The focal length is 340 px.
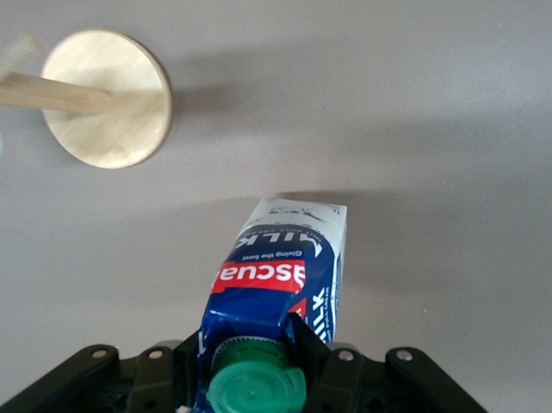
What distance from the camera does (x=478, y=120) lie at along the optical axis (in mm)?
303

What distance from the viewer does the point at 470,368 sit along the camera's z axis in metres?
0.360

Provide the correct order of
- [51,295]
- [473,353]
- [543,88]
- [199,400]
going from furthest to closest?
[51,295]
[473,353]
[543,88]
[199,400]

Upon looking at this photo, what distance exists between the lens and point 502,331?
34.7 centimetres

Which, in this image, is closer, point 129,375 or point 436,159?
point 129,375

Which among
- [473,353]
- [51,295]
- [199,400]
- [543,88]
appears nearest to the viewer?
[199,400]

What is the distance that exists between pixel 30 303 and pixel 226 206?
26.3 centimetres

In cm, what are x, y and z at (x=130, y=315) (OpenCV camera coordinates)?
(-16.5, 12.4, 38.1)

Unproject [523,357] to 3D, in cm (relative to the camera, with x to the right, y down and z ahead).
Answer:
(26.4, 16.1, 35.2)

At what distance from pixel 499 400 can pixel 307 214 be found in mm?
336

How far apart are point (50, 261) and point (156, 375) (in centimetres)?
34.8

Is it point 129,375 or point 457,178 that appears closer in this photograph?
point 129,375

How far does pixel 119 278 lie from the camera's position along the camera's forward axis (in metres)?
0.370

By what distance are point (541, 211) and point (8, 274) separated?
0.564 m

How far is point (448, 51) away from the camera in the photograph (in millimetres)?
293

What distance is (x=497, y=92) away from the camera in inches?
11.68

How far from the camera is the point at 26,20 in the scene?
0.317 metres

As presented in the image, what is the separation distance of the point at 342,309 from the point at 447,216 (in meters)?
0.143

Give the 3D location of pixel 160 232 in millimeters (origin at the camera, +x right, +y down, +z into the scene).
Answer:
(-121, 27, 354)

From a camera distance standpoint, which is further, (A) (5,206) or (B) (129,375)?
(A) (5,206)

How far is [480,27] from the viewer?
286mm

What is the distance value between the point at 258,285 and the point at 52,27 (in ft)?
1.092

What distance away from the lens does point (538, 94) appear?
0.294 meters
